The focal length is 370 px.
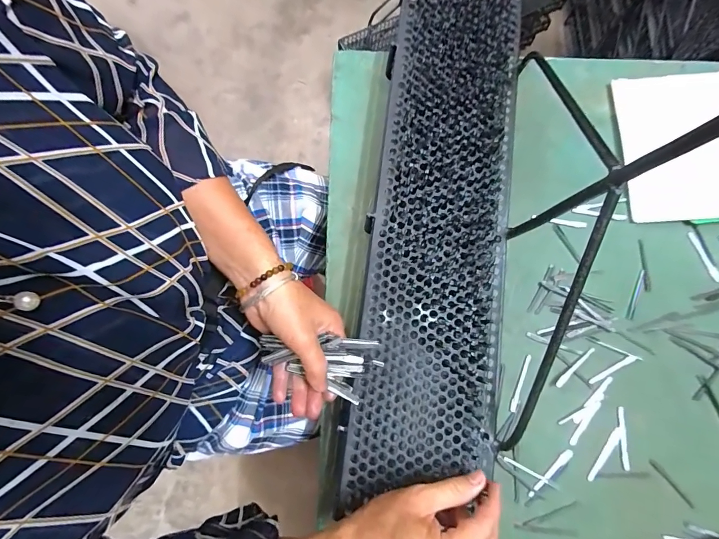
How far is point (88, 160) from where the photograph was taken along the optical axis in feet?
0.700

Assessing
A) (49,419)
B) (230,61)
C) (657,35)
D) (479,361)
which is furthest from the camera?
(230,61)

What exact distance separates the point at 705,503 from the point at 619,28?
3.615 feet

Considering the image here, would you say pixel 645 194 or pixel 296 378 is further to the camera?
pixel 645 194

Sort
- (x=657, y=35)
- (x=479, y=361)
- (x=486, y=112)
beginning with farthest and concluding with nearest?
(x=657, y=35) > (x=486, y=112) > (x=479, y=361)

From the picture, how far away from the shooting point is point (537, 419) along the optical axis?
423 mm

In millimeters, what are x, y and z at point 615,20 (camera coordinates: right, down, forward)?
(723, -702, 1040)

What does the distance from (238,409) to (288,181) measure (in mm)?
306

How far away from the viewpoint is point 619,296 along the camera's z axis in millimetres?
457

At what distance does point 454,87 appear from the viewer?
41.2 cm

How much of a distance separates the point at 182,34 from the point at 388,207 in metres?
1.279

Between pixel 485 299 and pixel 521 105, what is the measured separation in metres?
0.293

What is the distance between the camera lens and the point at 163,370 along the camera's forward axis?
265 millimetres

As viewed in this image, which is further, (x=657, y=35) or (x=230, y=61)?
(x=230, y=61)

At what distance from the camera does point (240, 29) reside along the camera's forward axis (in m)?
1.255

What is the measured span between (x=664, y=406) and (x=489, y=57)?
45.5cm

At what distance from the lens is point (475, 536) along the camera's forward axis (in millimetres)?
274

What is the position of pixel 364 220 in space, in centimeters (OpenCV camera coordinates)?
(0.6, -6.2, 46.3)

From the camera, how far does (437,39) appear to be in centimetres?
42.5

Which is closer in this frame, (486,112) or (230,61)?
(486,112)

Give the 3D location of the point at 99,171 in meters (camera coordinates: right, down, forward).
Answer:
(-0.154, -0.058, 0.219)

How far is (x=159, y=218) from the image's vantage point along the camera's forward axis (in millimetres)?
262

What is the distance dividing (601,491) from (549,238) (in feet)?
0.972
